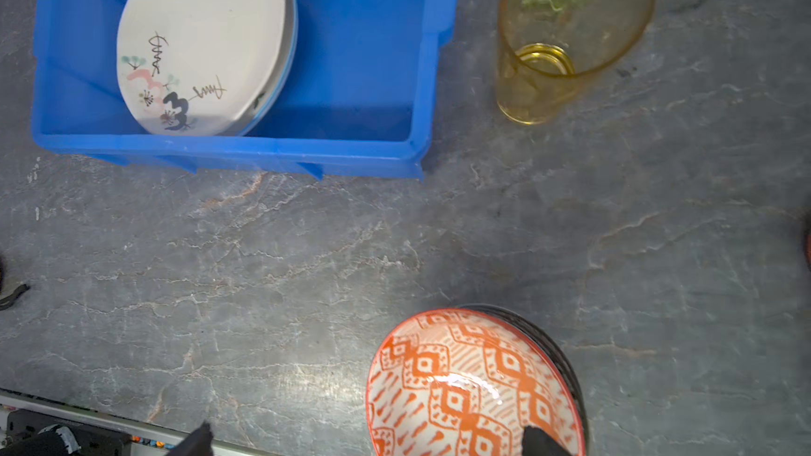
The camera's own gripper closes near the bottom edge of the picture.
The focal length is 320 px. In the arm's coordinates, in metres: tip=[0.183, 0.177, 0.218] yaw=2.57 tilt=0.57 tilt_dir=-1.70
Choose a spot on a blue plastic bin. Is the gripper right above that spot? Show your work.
Blue plastic bin: at (348, 121)
Where the gripper would land: (409, 358)
Gap right in the image ~ -0.069 m
Gap up in the image ~ 0.192 m
Image right, in the arm's axes = (cos(yaw), sin(yaw)) = (cos(2.57), sin(2.57)) = (-0.841, 0.541)
Image up, in the arm's axes = (-sin(yaw), cos(yaw)) = (-0.541, -0.841)
Move = gap right * image right + gap up * image up = -0.069 * (-0.841, 0.541) + 0.192 * (-0.541, -0.841) = (-0.046, -0.199) m
Target = tip + move = (0.183, 0.177) + (-0.046, -0.199) = (0.137, -0.022) m
Length of the move = sqrt((-0.046)**2 + (-0.199)**2) = 0.204 m
Lined up (within 0.02 m)? 0.204 >= 0.02, so no
